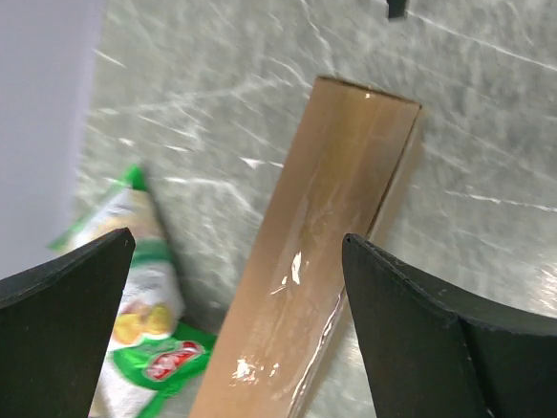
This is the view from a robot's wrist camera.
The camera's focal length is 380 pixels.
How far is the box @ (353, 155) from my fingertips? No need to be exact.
Approximately 0.09m.
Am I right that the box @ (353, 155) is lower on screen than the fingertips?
No.
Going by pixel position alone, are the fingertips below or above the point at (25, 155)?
Below.
